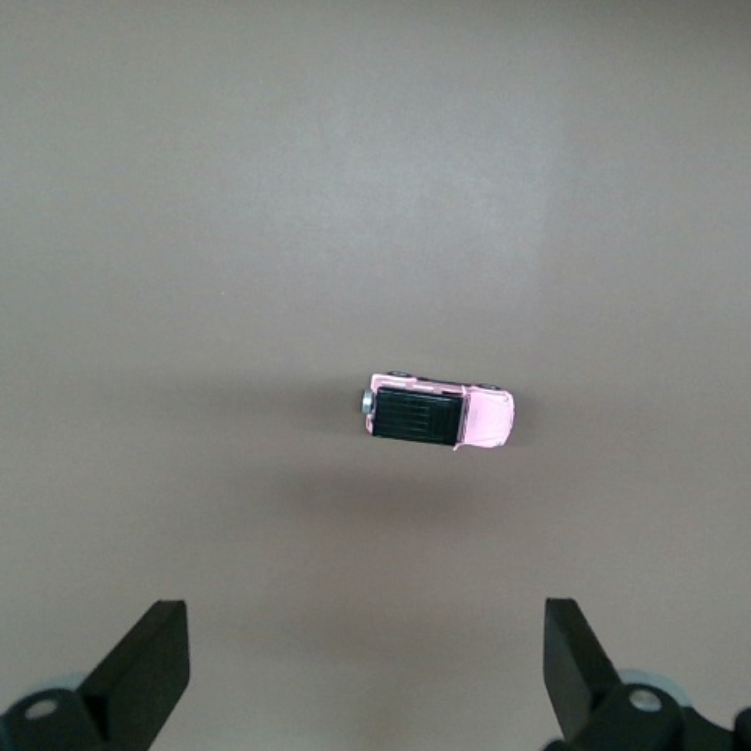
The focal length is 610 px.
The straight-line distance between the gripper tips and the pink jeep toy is 0.33 m.
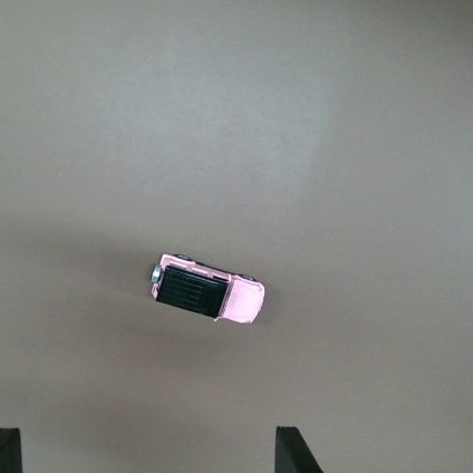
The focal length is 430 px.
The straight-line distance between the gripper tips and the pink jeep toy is 0.30 m.
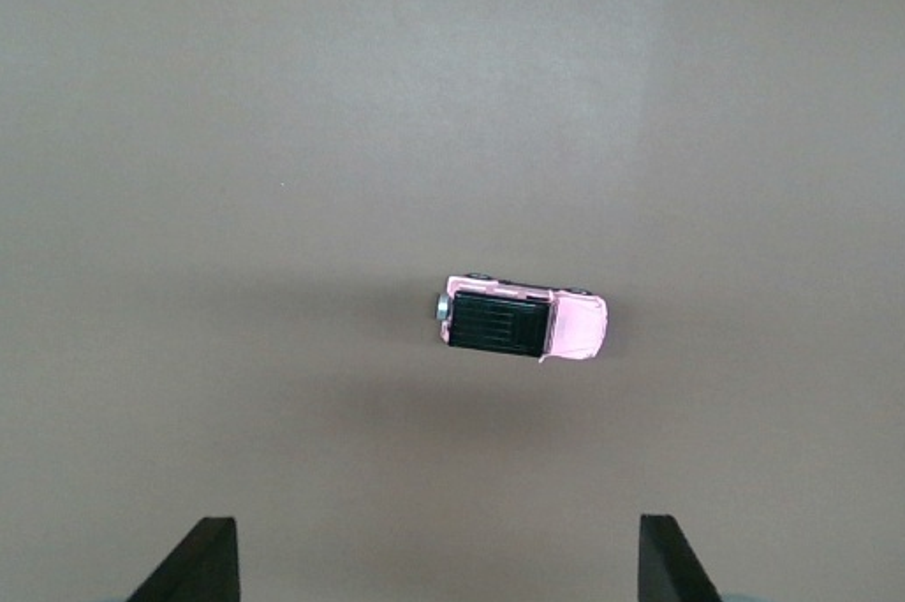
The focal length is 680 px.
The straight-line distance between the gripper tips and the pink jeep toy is 0.33 m.
